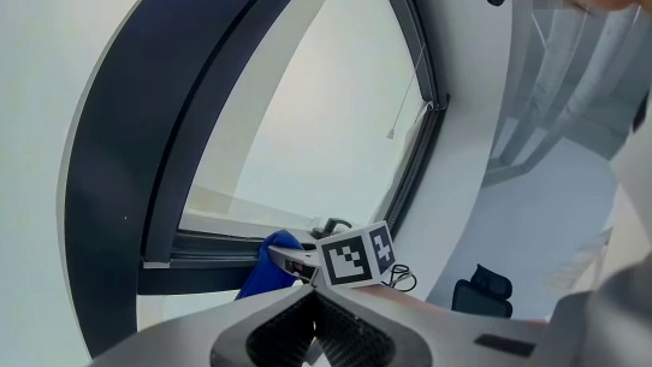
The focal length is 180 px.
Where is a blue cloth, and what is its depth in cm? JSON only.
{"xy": [267, 277], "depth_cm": 29.2}
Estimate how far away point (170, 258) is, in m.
0.19
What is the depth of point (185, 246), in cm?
21.2
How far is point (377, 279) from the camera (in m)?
0.18
